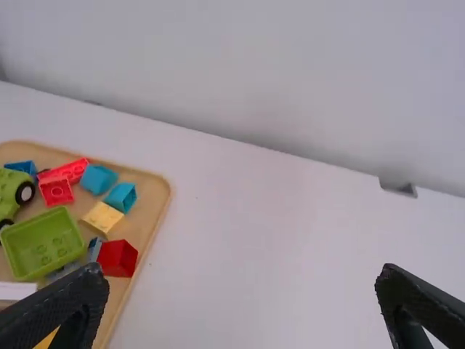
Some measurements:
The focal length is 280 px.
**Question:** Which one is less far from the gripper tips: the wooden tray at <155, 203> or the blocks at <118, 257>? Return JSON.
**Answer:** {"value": "blocks"}

